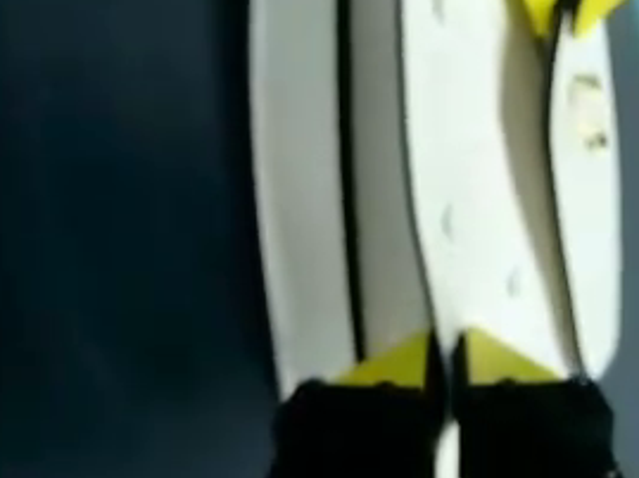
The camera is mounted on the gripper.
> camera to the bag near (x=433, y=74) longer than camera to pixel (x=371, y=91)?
No.
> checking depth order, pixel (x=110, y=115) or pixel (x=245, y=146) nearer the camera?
Pixel (x=110, y=115).
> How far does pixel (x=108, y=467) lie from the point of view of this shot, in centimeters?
About 11.4 centimeters.
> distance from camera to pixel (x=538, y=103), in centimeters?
About 13.9 centimeters.
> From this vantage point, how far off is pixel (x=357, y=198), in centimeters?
About 13.4 centimeters.
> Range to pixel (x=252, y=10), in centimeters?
About 13.1 centimeters.
